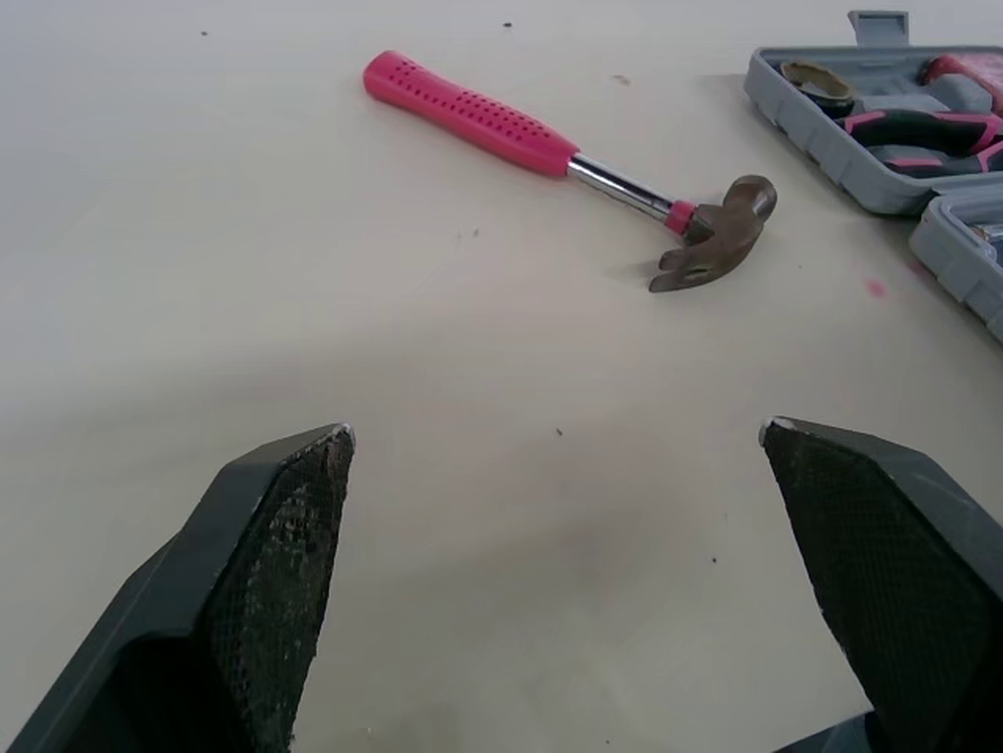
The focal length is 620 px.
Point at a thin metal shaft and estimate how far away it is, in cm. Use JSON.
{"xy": [593, 173], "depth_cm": 23.8}
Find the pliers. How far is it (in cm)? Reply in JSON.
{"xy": [966, 137], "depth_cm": 28.9}
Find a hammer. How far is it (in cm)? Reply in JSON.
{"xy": [718, 234], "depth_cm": 21.9}
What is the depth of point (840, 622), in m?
0.081
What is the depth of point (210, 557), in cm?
6.1
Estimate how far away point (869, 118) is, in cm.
27.6
